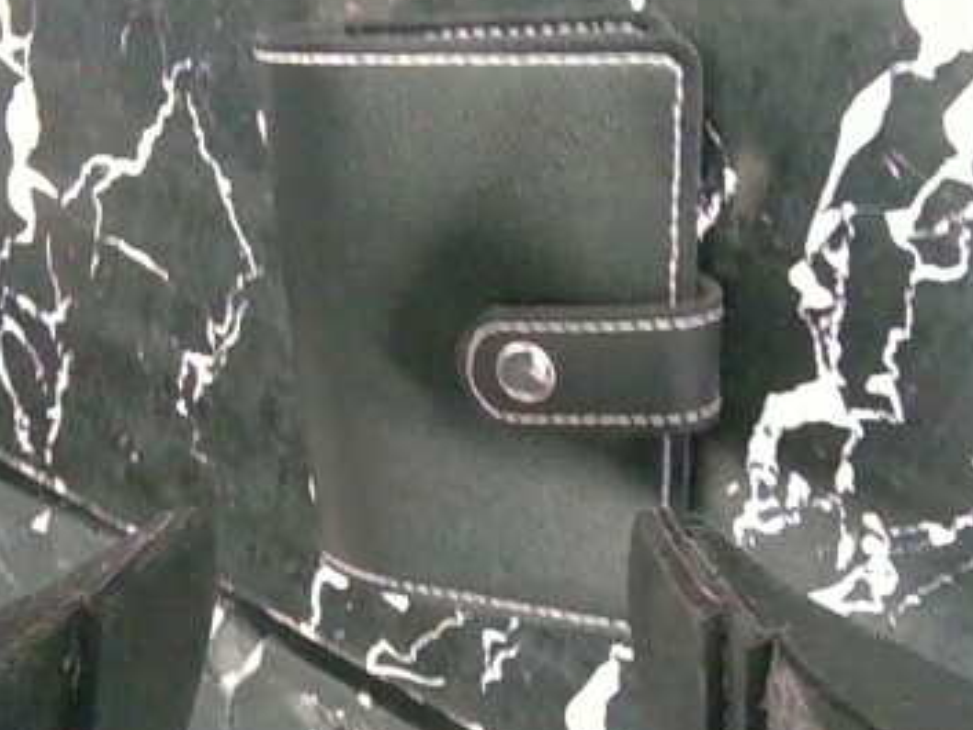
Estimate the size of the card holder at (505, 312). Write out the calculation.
Real size ≈ 10.4 cm
Edges: (475, 26), (528, 616)
Apparent size = √((528 − 475)² + (616 − 26)²) = 592 px
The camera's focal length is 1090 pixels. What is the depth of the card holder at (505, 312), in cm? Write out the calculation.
Distance from the camera = focal length × real size / apparent size = 1090 × 10.4 / 592 = 19.1 cm
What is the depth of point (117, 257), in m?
0.234
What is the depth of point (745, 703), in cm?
9.2
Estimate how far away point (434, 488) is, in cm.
19.8
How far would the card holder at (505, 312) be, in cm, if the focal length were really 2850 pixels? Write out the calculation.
Distance from the camera = focal length × real size / apparent size = 2850 × 10.4 / 592 = 50.1 cm
